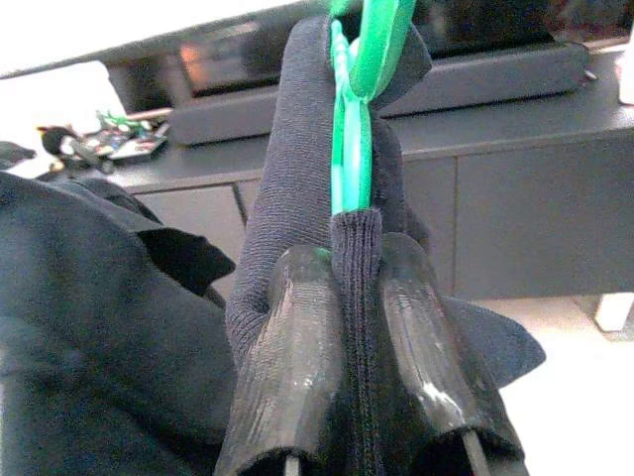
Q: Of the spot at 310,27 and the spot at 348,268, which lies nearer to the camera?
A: the spot at 348,268
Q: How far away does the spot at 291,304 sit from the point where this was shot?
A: 2.6in
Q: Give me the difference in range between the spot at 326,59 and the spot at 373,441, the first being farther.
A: 3.6in
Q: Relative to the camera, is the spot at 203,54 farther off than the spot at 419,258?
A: yep
